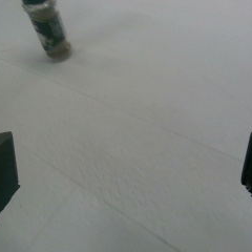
| depth of the spot at pixel (x=26, y=141) | 24.3 cm |
| distance from camera to the spot at pixel (x=167, y=188) | 20.0 cm |
| the spot at pixel (x=26, y=141) distance from the bottle near (x=49, y=31) | 14.2 cm |
| distance between the spot at pixel (x=33, y=227) and the spot at pixel (x=86, y=238) | 4.9 cm |
| 3D dist the spot at pixel (x=165, y=28) to the spot at pixel (x=14, y=58) | 23.1 cm |
| the spot at pixel (x=86, y=238) observed depth | 18.1 cm |
